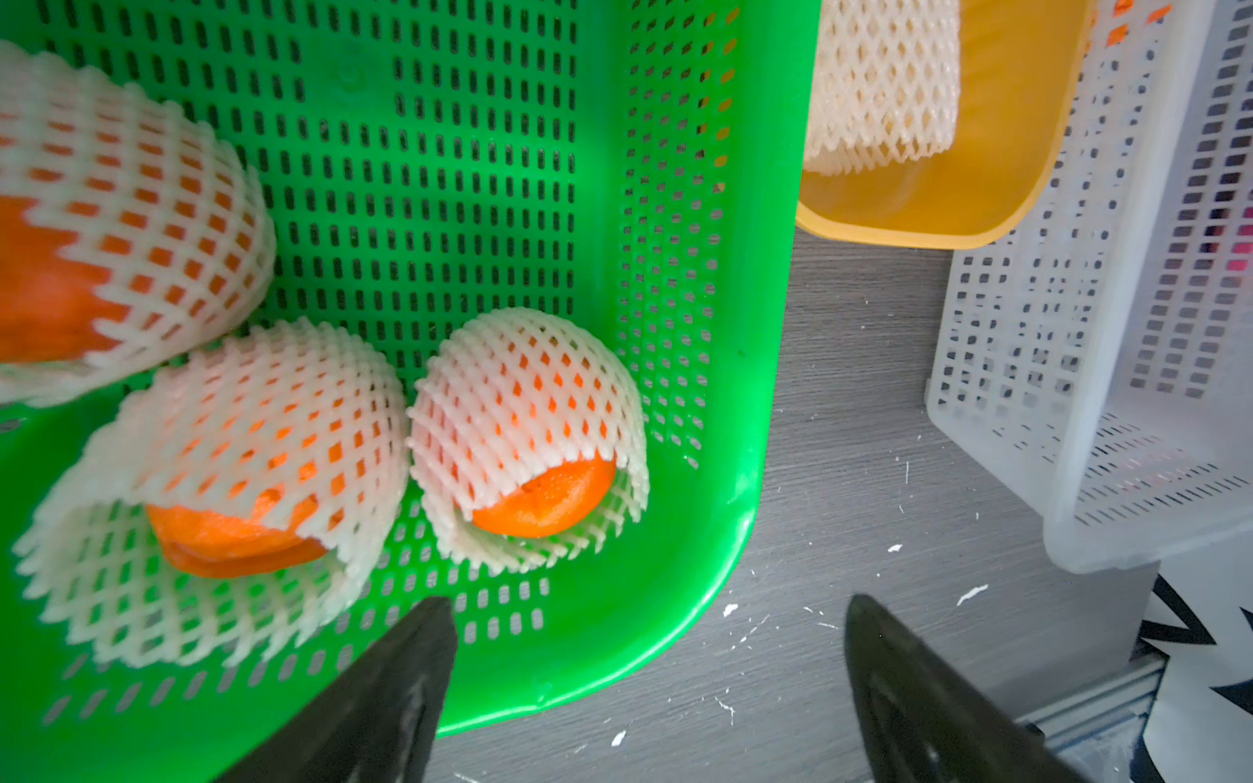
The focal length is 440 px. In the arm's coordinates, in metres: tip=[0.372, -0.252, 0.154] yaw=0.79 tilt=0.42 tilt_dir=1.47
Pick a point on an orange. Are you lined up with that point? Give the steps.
Orange: pixel (550, 504)
Going straight down, the gripper lands at: (580, 496)
Gap right in the image: about -0.011 m
Gap up in the image: about -0.001 m
Image right, in the arm's axes = (cos(yaw), sin(yaw)) = (cos(0.79), sin(0.79)) = (0.704, 0.710)
Image up, in the arm's axes = (-sin(yaw), cos(yaw)) = (-0.710, 0.704)
Move = gap right * image right + gap up * image up = -0.011 * (0.704, 0.710) + (-0.001) * (-0.710, 0.704) = (-0.007, -0.009) m
Goal = tip + move = (0.372, -0.252) + (-0.007, -0.009) = (0.365, -0.261) m
Length of the move = sqrt((-0.007)^2 + (-0.009)^2) = 0.011 m
Lined up (within 0.02 m)? 0.011 < 0.02, so yes
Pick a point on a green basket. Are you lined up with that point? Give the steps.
Green basket: pixel (550, 156)
Going straight down, the gripper lands at: (580, 496)
Gap right in the image: about 0.005 m (as if seen from straight overhead; perspective puts the point's pixel left of the landing spot)
Gap up in the image: about 0.117 m
Image right, in the arm's axes = (cos(yaw), sin(yaw)) = (cos(0.79), sin(0.79)) = (0.704, 0.710)
Image up, in the arm's axes = (-sin(yaw), cos(yaw)) = (-0.710, 0.704)
Move = gap right * image right + gap up * image up = 0.005 * (0.704, 0.710) + 0.117 * (-0.710, 0.704) = (-0.080, 0.086) m
Goal = tip + move = (0.372, -0.252) + (-0.080, 0.086) = (0.292, -0.166) m
Length of the move = sqrt((-0.080)^2 + 0.086^2) = 0.117 m
Lined up (within 0.02 m)? 0.117 >= 0.02, so no
